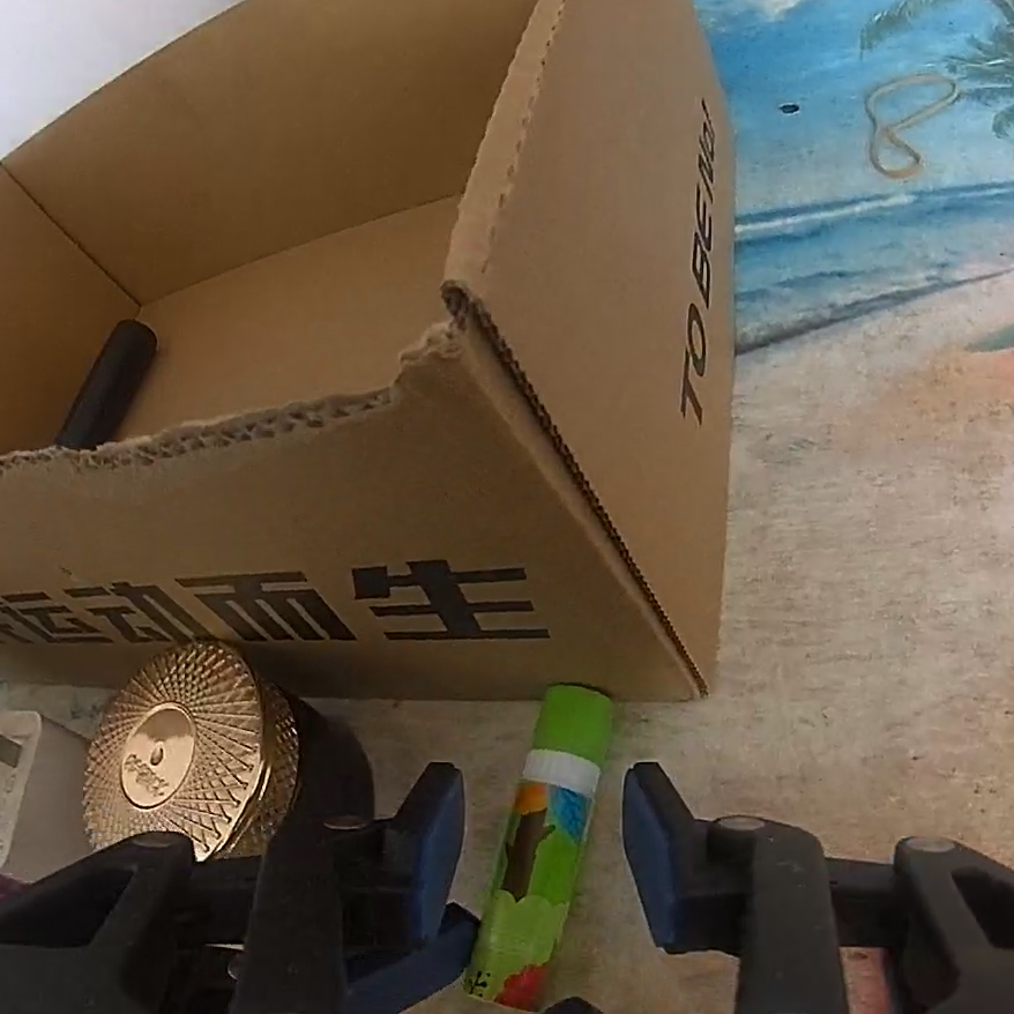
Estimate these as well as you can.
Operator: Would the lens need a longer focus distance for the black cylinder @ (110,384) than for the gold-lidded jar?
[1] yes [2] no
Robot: [1] yes
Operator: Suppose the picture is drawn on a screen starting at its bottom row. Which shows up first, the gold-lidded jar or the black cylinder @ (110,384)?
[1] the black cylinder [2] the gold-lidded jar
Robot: [2] the gold-lidded jar
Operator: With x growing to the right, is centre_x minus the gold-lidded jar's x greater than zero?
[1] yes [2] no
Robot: [1] yes
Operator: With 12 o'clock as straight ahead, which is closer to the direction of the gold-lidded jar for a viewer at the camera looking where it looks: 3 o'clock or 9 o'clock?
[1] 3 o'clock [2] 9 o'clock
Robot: [2] 9 o'clock
